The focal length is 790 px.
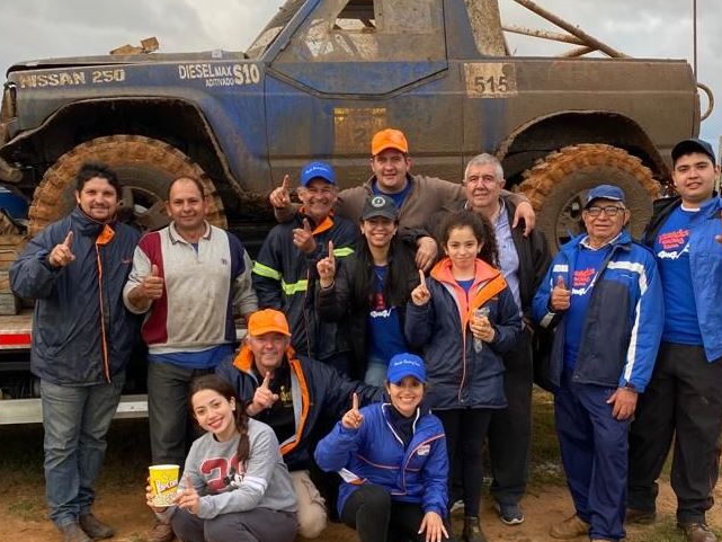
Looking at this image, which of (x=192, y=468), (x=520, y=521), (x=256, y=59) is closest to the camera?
(x=192, y=468)

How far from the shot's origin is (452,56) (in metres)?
5.19

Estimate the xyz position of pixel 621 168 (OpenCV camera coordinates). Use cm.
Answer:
(171, -67, 514)

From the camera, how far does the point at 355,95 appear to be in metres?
5.08

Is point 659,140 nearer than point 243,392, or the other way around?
point 243,392

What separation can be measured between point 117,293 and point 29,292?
1.31 feet

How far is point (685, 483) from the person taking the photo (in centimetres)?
388

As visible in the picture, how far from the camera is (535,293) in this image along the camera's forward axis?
399 centimetres

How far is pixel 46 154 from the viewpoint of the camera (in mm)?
5101

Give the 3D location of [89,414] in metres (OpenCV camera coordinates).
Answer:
(-1.31, 0.69, 3.86)

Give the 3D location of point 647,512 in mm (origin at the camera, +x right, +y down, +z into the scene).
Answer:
(1508, 1270, 4140)

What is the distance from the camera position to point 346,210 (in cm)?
411

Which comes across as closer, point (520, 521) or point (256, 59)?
point (520, 521)

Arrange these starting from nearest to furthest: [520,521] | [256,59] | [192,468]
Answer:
[192,468] < [520,521] < [256,59]

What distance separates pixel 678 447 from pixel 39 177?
4.23 meters

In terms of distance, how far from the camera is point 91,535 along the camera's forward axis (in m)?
3.94

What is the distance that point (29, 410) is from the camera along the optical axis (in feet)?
13.5

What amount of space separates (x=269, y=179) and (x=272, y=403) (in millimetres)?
2006

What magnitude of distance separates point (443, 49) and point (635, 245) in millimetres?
2147

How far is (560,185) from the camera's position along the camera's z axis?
5.10m

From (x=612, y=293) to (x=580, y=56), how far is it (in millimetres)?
2936

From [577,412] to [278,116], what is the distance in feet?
8.51

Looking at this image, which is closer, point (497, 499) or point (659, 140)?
point (497, 499)
